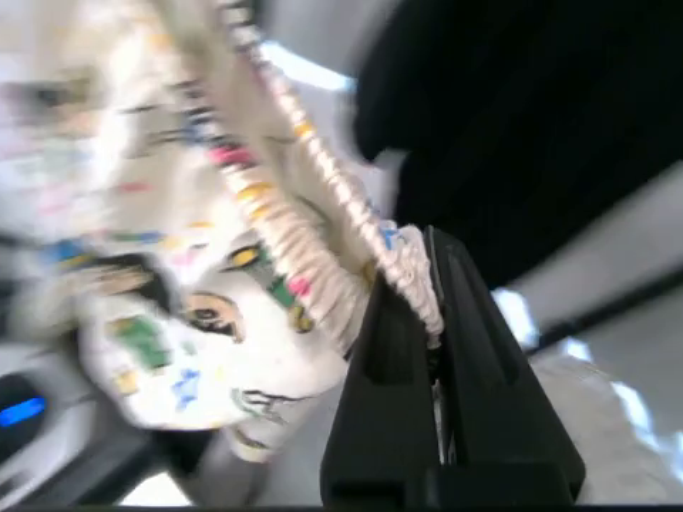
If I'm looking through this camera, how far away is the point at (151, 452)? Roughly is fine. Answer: 45 cm
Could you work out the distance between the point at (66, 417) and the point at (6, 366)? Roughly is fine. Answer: 7 cm
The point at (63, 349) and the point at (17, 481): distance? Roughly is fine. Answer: 12 cm
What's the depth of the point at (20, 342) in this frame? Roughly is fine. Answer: 46 cm
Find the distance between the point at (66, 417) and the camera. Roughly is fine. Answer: 45 cm
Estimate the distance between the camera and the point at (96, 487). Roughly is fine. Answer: 43 cm
